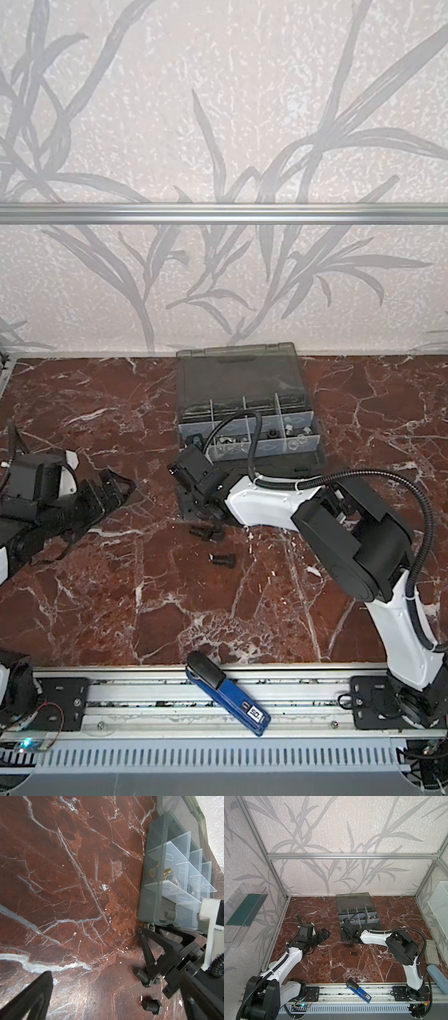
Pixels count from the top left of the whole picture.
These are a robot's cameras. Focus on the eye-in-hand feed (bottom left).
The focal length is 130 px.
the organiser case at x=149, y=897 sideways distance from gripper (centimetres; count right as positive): +6.0
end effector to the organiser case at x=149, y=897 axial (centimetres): 14.5
